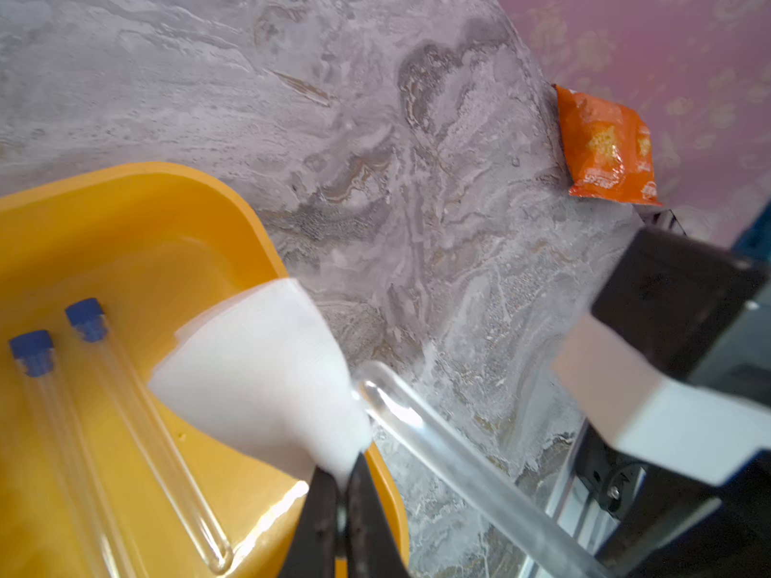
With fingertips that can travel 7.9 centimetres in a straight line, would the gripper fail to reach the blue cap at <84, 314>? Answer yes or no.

yes

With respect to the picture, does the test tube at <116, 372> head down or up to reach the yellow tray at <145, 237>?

up

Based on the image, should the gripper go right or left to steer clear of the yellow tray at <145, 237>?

right

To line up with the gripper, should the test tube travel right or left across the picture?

right

